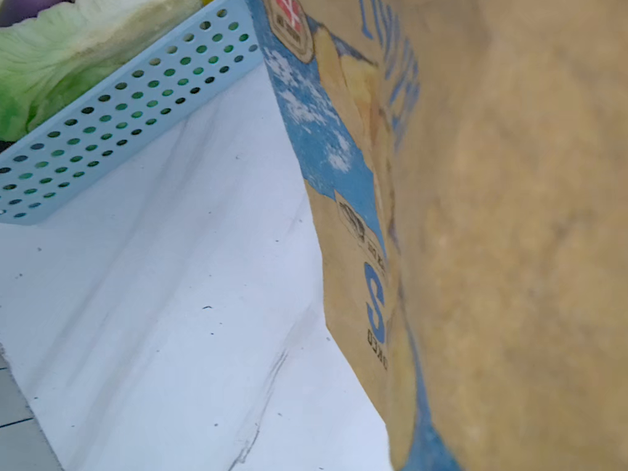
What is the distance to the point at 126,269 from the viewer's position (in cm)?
42.1

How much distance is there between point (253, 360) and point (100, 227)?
0.574ft

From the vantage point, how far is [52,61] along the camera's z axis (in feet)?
1.21

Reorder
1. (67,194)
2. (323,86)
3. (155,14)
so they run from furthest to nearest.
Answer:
(67,194) > (155,14) > (323,86)

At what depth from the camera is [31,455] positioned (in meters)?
0.43

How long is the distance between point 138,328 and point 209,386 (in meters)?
0.08

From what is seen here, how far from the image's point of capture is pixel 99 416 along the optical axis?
0.41 meters

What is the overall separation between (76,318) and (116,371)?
0.185ft

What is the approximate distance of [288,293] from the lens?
1.216 feet

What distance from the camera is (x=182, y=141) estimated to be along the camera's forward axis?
1.370ft

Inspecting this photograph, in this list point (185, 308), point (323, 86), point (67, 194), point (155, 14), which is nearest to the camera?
point (323, 86)

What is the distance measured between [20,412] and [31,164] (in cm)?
20.0

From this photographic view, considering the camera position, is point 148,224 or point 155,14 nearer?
point 155,14

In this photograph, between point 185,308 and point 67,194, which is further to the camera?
point 67,194

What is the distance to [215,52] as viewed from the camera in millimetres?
376

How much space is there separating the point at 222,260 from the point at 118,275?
0.09 meters

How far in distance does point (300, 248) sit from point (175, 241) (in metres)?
0.11

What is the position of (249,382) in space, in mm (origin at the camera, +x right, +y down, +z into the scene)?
(-49, 116, 374)

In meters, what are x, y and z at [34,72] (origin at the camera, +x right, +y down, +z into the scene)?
(-0.183, -0.104, 0.370)

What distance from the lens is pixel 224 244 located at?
0.39m

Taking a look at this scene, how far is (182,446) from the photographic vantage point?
388 millimetres

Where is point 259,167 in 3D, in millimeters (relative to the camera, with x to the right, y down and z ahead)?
(-41, -54, 392)

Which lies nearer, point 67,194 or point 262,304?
point 262,304
